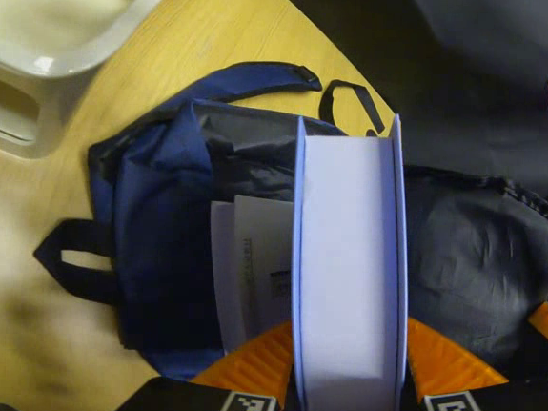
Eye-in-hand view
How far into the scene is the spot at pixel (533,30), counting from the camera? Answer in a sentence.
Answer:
I'd estimate 27.2 cm.
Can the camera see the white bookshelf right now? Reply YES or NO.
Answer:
NO
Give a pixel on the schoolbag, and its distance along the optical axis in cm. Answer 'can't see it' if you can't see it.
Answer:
(156,227), 21.9 cm
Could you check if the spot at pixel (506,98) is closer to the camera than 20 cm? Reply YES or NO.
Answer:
NO
